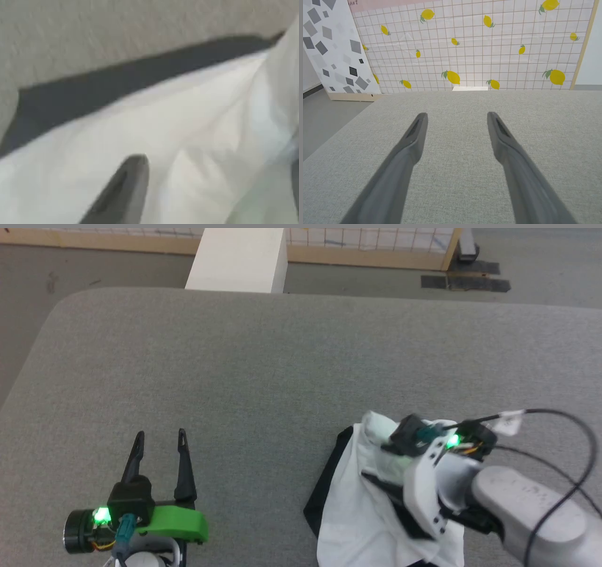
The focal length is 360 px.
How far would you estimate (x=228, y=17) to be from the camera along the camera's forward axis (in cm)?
17.4

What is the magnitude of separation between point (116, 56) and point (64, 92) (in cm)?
3.0

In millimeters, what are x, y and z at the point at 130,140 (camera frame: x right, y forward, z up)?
(-7, 145, -12)

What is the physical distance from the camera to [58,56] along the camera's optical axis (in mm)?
184

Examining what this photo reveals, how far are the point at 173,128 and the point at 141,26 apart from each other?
6.4 cm

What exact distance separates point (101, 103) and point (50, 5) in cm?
6.4

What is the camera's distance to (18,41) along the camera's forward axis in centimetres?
19.2

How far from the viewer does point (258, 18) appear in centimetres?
17.1

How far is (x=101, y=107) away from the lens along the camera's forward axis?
0.548ft

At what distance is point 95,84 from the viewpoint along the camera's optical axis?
17.3cm

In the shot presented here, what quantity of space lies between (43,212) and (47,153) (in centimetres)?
2.4

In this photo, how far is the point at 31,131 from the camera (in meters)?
0.173

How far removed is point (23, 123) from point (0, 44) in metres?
0.046

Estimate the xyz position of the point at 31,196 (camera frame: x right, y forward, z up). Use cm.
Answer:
(-4.8, 15.4, -3.5)

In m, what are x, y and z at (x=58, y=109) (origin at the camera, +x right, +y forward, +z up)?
(-0.041, 0.173, 0.001)

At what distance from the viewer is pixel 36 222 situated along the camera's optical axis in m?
0.150

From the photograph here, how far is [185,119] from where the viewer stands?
0.139m
